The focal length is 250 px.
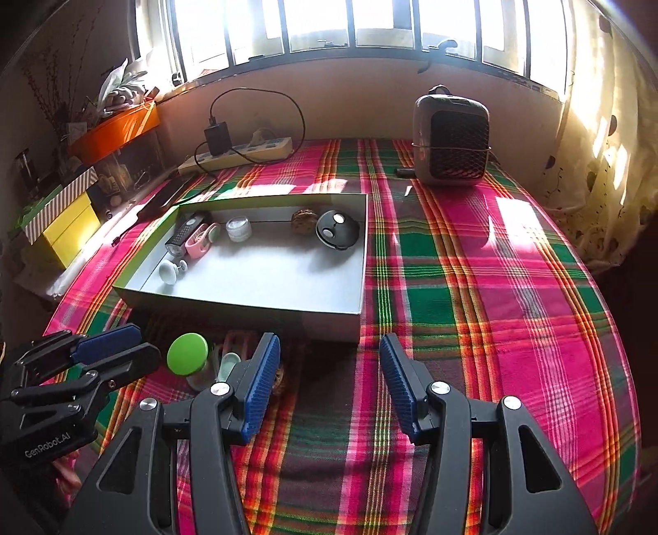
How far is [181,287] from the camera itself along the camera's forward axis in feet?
0.740

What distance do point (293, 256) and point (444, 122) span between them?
251 mm

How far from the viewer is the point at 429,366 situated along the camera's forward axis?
0.155 m

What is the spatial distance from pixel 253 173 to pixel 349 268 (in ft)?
0.946

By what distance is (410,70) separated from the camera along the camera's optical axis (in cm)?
37.1

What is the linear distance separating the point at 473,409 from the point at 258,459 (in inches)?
4.91

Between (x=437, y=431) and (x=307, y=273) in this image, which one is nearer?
(x=437, y=431)

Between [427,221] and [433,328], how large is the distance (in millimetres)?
140

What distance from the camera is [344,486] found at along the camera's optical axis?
0.350 feet

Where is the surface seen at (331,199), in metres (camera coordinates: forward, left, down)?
(0.253, -0.004, -0.079)

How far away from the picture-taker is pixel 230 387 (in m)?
0.076

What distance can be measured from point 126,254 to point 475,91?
0.721 m

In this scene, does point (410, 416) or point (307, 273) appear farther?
point (307, 273)

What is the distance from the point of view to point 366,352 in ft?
0.550

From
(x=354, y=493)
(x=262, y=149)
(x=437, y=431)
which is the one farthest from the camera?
(x=262, y=149)

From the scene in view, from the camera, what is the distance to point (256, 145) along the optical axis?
45.6cm

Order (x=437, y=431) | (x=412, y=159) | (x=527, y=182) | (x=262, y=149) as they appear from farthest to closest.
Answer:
(x=527, y=182), (x=262, y=149), (x=412, y=159), (x=437, y=431)

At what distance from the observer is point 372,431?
129mm

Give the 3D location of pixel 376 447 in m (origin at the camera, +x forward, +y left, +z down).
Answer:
(0.121, -0.029, 0.100)

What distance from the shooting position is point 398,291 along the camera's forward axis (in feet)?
0.663

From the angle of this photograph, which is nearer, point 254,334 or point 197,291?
point 254,334

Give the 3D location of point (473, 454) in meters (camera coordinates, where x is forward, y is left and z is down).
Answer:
(0.106, -0.089, 0.109)

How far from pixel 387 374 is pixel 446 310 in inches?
4.22
